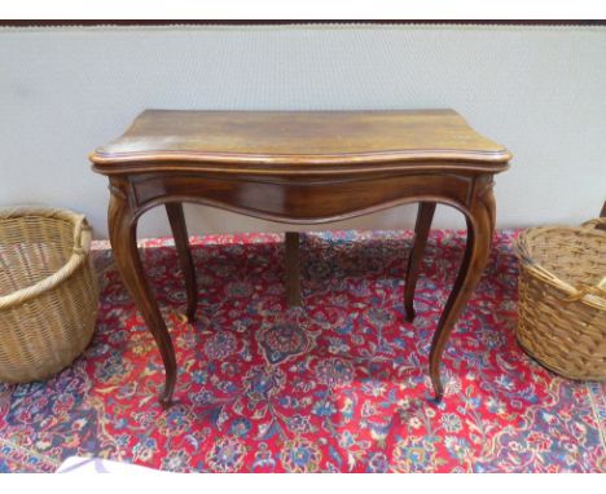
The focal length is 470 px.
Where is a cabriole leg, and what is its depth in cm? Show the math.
Location: (139, 282)
Edges: (113, 189), (170, 401)
Apparent span = √((170 − 113)² + (401 − 189)²) = 220 px
Physical span ≈ 47.5 cm
Depth = focal length × physical span / apparent span = 470 × 47.5 / 220 = 101.5 cm
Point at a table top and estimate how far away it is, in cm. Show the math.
Location: (299, 137)
Edges: (89, 157), (505, 149)
Apparent span = √((505 − 89)² + (157 − 149)²) = 416 px
Physical span ≈ 88.1 cm
Depth = focal length × physical span / apparent span = 470 × 88.1 / 416 = 99.5 cm
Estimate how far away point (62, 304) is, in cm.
127.4
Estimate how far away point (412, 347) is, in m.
1.484
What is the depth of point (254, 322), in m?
1.576
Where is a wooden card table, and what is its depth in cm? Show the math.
Location: (301, 188)
Edges: (110, 192), (491, 184)
Apparent span = √((491 − 110)² + (192 − 184)²) = 381 px
Physical span ≈ 75.8 cm
Depth = focal length × physical span / apparent span = 470 × 75.8 / 381 = 93.5 cm
